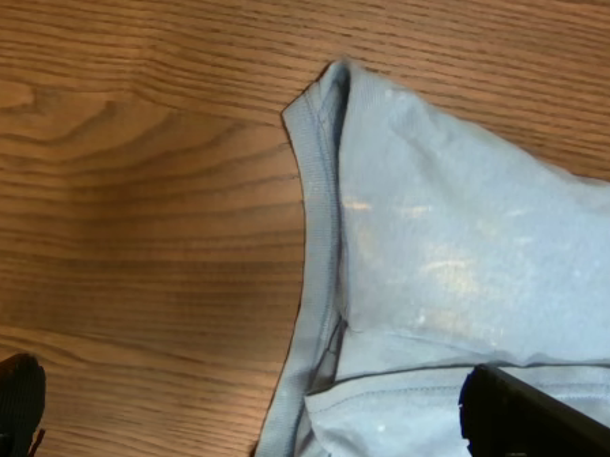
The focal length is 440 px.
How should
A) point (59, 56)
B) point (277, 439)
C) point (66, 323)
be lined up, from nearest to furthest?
1. point (59, 56)
2. point (66, 323)
3. point (277, 439)

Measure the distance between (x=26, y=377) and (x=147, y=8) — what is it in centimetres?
17.5

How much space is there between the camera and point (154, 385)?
227 mm

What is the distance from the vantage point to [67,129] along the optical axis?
0.201 m

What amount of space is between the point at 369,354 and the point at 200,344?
0.280 ft

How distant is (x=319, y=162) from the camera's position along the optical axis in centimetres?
21.4

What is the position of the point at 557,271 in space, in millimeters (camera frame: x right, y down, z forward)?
(123, 21, 230)

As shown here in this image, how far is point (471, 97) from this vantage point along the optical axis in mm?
222

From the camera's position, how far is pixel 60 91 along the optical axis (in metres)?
0.198

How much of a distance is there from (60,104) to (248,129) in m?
0.091

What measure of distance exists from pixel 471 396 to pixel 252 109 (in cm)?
15.8

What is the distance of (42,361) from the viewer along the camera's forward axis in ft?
0.716

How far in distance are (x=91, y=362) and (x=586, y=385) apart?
0.834ft

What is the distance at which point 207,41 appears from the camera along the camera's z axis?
0.664 ft

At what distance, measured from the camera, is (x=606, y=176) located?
237 mm

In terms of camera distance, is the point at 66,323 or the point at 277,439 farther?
the point at 277,439

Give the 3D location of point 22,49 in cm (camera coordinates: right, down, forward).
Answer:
(-13.2, -8.4, 19.3)

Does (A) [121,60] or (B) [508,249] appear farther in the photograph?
(B) [508,249]

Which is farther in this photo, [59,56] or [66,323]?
[66,323]

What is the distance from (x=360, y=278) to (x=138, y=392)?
0.131 meters

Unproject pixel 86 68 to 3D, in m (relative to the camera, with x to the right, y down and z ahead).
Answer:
(-0.103, -0.076, 0.197)

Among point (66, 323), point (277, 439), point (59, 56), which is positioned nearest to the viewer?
point (59, 56)

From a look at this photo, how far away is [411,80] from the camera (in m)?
0.217
